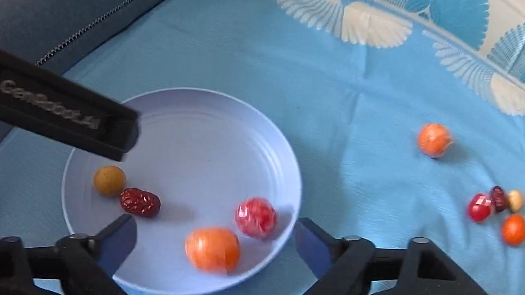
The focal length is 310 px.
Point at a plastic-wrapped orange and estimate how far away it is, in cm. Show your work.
Pixel: (213, 249)
Edge pixels: (185, 250), (240, 250)
Span in pixels = 240 - 185 = 55 px
Real span ≈ 3.8 cm
Distance from the camera = focal length * real span / span in pixels = 310 * 3.8 / 55 = 21.4 cm
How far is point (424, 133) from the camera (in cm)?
28.4
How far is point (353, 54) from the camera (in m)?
0.386
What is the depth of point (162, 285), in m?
0.199
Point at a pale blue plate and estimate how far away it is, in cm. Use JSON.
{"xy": [206, 152], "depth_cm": 27.8}
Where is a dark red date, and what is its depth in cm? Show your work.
Pixel: (139, 202)
Edge pixels: (119, 197), (160, 207)
Span in pixels = sqrt((160 - 119)^2 + (207 - 197)^2) = 42 px
Real span ≈ 3.3 cm
Distance from the camera = focal length * real span / span in pixels = 310 * 3.3 / 42 = 24.4 cm
